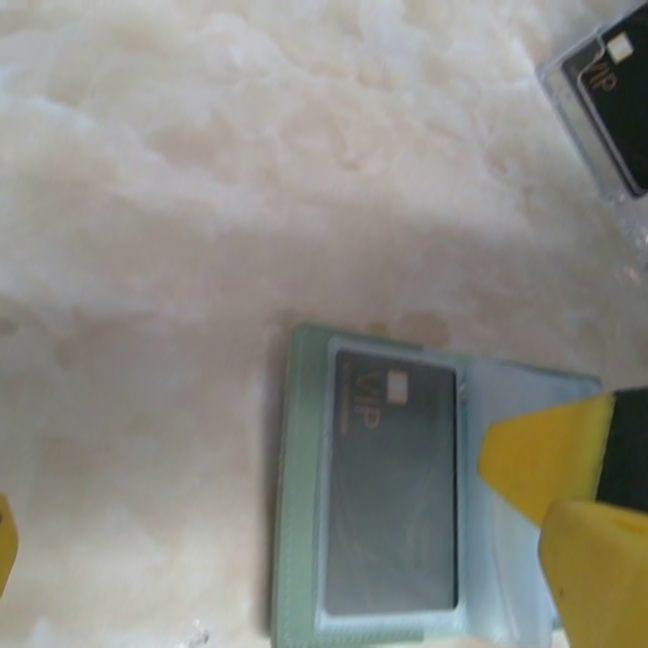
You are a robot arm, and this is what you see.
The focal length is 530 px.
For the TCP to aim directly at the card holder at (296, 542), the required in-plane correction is 0.6 cm to the right and 6.1 cm down.
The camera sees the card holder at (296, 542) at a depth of 16.5 cm.
